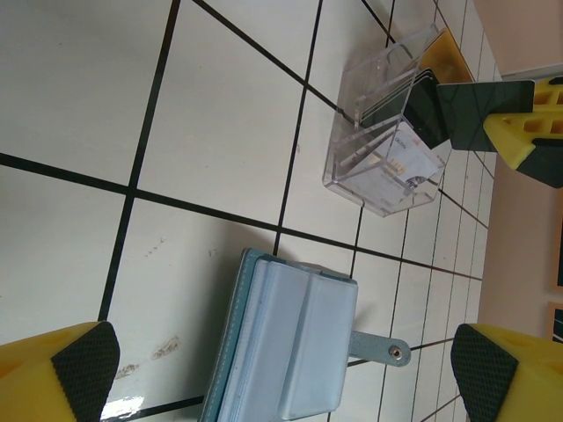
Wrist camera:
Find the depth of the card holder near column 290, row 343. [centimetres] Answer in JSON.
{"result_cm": 21.5}

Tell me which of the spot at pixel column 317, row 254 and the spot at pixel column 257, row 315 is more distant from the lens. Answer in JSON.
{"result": "spot at pixel column 317, row 254"}

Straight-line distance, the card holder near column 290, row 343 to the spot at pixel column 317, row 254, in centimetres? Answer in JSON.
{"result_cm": 6.8}

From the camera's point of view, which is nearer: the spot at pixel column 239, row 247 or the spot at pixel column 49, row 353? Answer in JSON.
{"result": "spot at pixel column 49, row 353"}

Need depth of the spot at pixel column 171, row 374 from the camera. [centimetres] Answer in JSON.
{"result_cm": 17.2}

